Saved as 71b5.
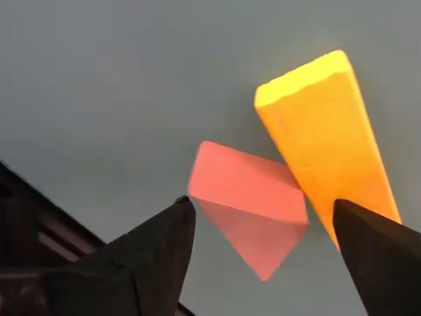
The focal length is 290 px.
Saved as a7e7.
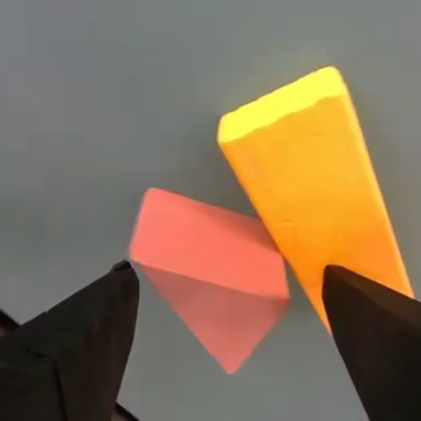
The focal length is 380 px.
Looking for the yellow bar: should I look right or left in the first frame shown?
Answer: Right
